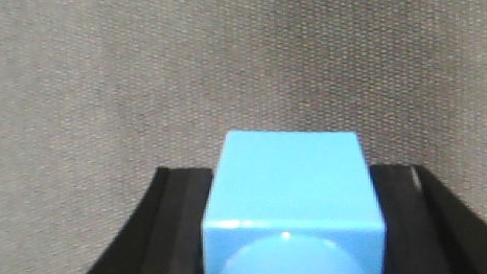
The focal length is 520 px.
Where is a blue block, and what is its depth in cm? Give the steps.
Location: (294, 229)
Endpoints: (203, 232), (385, 232)
Size in the image = 385 − 203 = 182 px
True size ≈ 2.8 cm
Distance = focal length × true size / size in the image = 520 × 2.8 / 182 = 8.0 cm
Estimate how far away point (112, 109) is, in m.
0.21
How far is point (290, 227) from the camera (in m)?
0.08
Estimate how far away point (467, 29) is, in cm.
19.4
